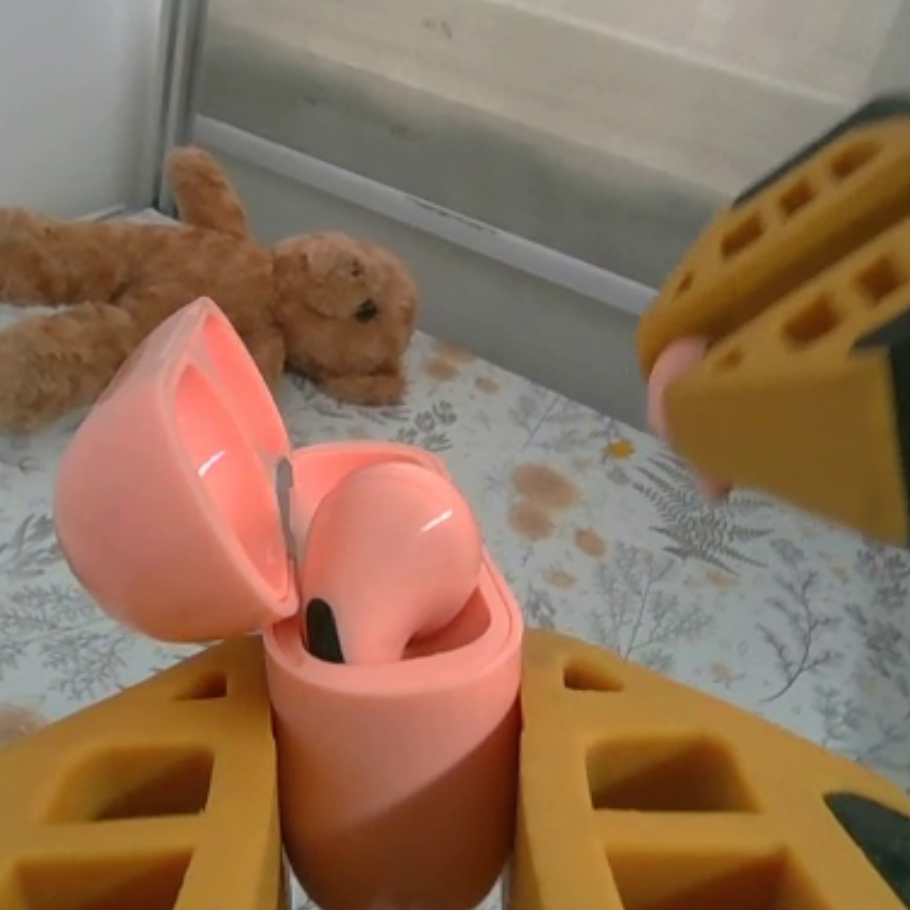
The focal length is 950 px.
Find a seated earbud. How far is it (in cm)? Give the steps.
Pixel: (392, 553)
Opposite edges: (302, 562), (481, 562)
Size in pixels = 481 − 302 = 179 px
Physical size ≈ 1.5 cm
Distance = focal length × physical size / size in pixels = 950 × 1.5 / 179 = 8.0 cm
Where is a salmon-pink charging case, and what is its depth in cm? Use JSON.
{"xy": [397, 756], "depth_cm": 6.9}
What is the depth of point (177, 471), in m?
0.07
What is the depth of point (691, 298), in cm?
17.8
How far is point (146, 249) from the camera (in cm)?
63.1
